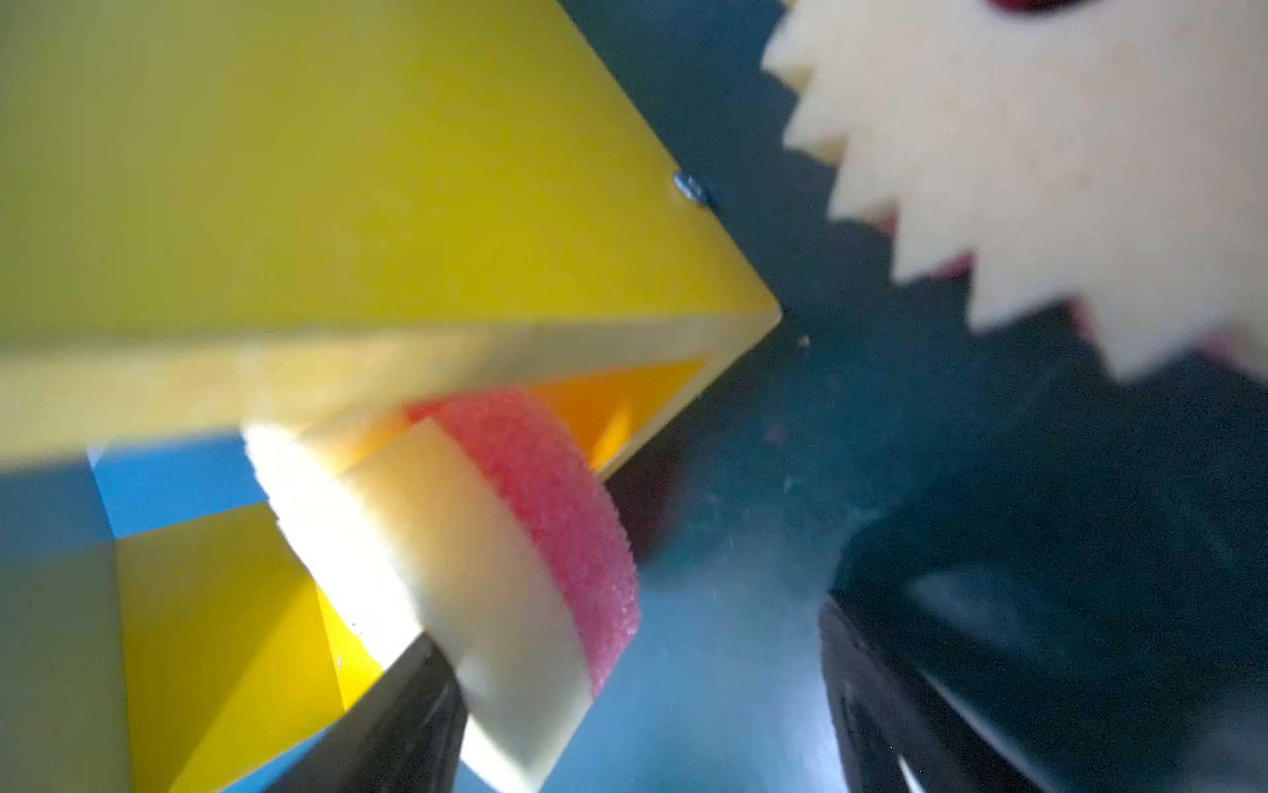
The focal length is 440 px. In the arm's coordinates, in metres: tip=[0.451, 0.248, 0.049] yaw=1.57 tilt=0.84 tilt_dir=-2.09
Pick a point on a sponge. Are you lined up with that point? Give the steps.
Sponge: at (446, 513)
Where the gripper would land if lowered vertically: (633, 615)
Error right in the picture: about -0.014 m
Error up in the picture: about 0.027 m
Picture right, in the arm's axes = (cos(yaw), sin(yaw)) = (cos(1.57), sin(1.57)) = (0.001, 1.000)
Picture up, in the arm's axes = (-sin(yaw), cos(yaw)) = (-1.000, 0.001)
Move = error right * picture right + error up * picture up = -0.014 * (0.001, 1.000) + 0.027 * (-1.000, 0.001) = (-0.027, -0.014) m
Goal = tip + move = (0.451, 0.248) + (-0.027, -0.014) = (0.424, 0.234) m
Length of the move = sqrt((-0.027)^2 + (-0.014)^2) = 0.030 m
Lined up (within 0.02 m)? 0.030 >= 0.02, so no
